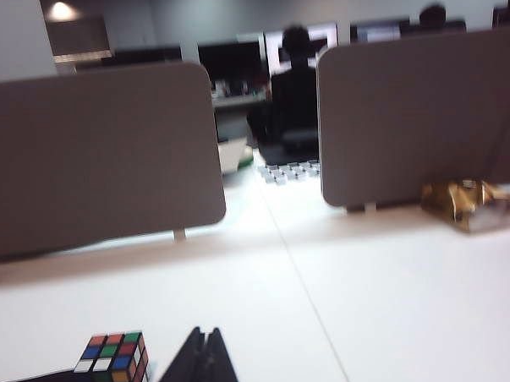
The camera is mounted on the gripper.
Operator: need the TCP aimed at the cube located at (113, 363), camera frame up or down?
Robot: down
Operator: For the next grasp on the cube located at (113, 363), shift left or shift right?
Robot: left
Operator: remaining fingertip advance to the cube located at (113, 363)? (Unit: millimeters)
Robot: 177
